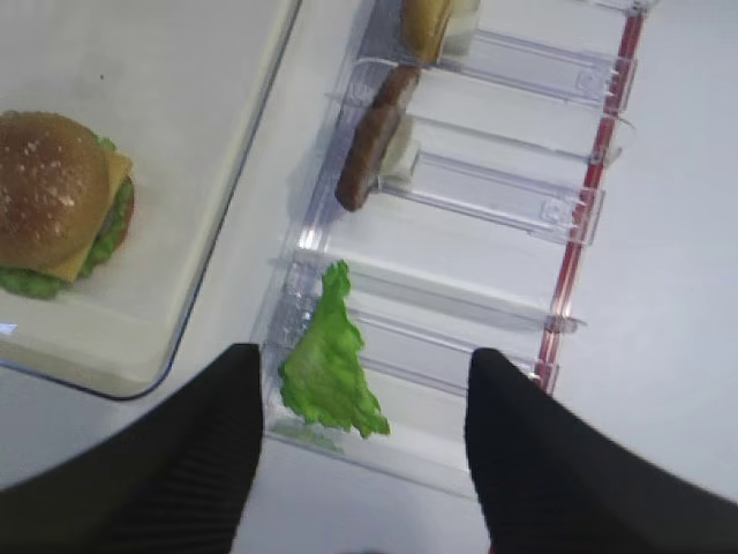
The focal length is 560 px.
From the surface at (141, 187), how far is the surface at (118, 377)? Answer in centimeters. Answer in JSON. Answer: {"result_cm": 12.7}
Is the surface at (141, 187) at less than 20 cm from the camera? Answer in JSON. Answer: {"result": false}
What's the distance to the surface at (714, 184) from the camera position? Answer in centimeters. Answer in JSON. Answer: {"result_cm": 37.2}
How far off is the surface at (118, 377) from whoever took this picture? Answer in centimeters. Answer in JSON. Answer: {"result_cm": 36.5}
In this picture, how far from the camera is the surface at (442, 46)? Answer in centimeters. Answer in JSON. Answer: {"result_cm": 35.4}
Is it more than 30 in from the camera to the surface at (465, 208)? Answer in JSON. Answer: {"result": false}
